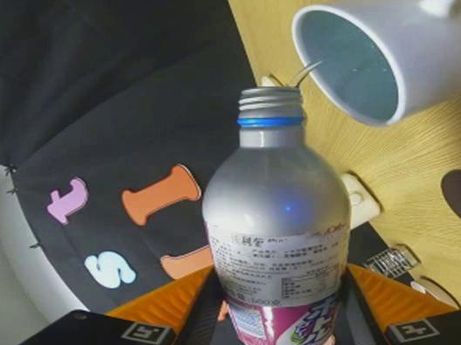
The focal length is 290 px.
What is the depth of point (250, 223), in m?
0.098
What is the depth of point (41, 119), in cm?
60.8
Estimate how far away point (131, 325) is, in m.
0.075
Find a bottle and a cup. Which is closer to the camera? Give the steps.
Bottle: at (275, 199), depth ≈ 9.8 cm
Cup: at (418, 39), depth ≈ 7.0 cm
Comparison: 7.0 < 9.8
Answer: cup
